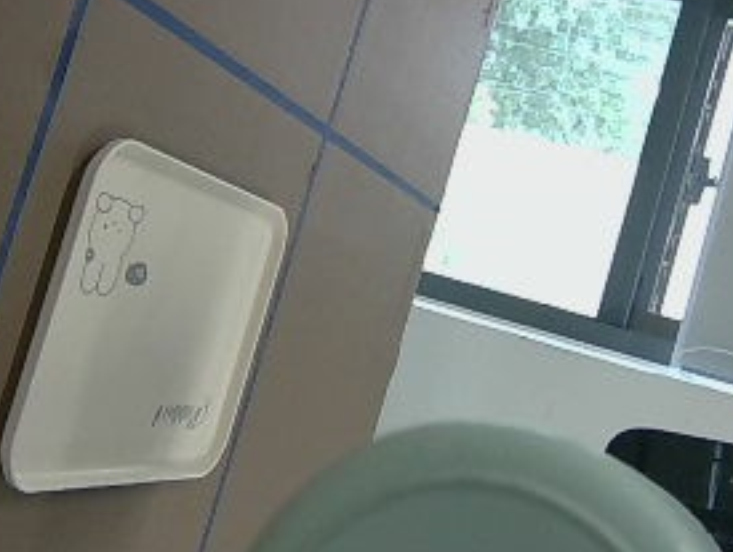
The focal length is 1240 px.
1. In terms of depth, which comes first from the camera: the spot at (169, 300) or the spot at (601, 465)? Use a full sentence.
From the camera's viewpoint, the closer of the spot at (169, 300) and the spot at (601, 465) is the spot at (601, 465).
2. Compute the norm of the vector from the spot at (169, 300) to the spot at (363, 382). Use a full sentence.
The straight-line distance between the spot at (169, 300) and the spot at (363, 382) is 19.4 inches.
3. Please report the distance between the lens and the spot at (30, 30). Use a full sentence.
The range from the camera to the spot at (30, 30) is 25.5 inches.
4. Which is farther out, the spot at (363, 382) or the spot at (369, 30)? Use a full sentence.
Between the spot at (363, 382) and the spot at (369, 30), the more distant from the lens is the spot at (363, 382).
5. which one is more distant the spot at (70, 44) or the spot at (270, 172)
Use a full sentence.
As for the spot at (70, 44) and the spot at (270, 172), the farther away is the spot at (270, 172).
